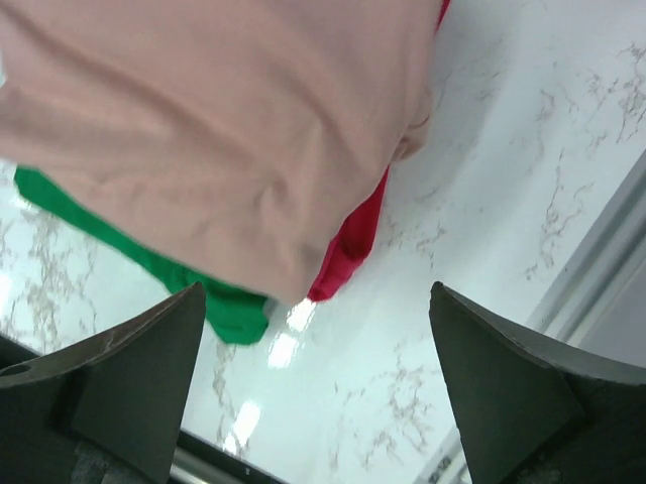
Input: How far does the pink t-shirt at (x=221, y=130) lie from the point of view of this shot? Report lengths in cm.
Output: 19.5 centimeters
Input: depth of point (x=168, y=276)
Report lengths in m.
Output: 0.294 meters
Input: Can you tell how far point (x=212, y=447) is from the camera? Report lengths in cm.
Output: 34.4 centimeters
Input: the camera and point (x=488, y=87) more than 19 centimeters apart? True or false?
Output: true
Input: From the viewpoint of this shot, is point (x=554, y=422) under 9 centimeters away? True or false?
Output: true
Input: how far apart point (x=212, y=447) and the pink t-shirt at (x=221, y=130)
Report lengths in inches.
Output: 11.1 inches
